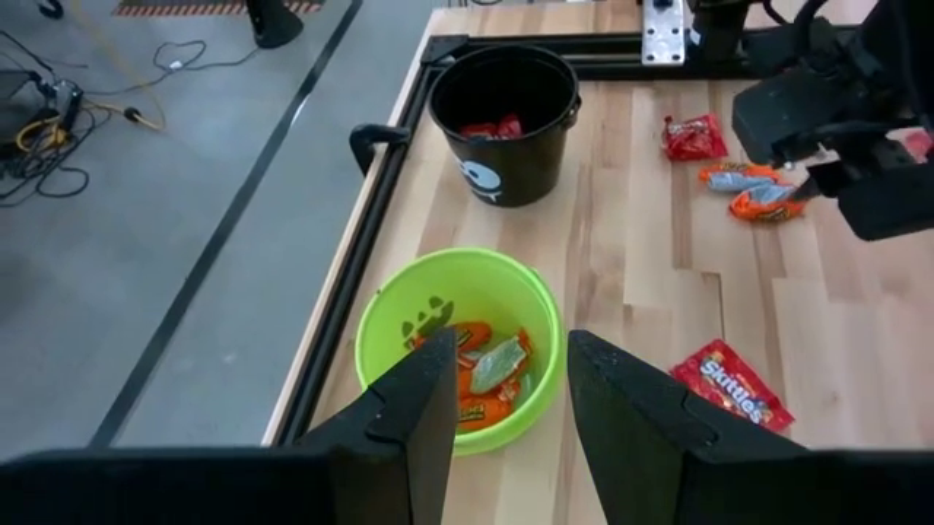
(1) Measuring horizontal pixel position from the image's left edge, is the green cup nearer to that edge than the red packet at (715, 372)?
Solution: yes
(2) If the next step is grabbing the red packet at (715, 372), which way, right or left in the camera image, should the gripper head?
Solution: right
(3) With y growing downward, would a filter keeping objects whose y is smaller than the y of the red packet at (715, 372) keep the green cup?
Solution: yes
